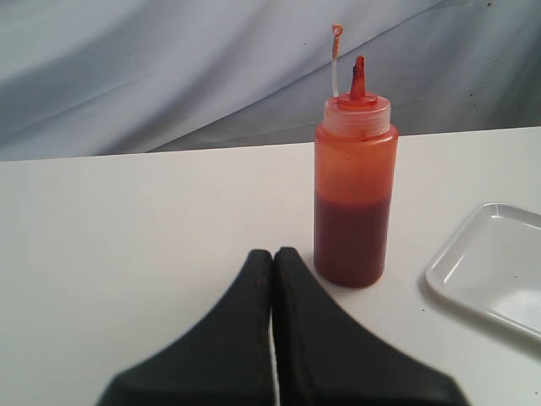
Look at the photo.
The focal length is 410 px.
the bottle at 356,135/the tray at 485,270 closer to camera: bottle
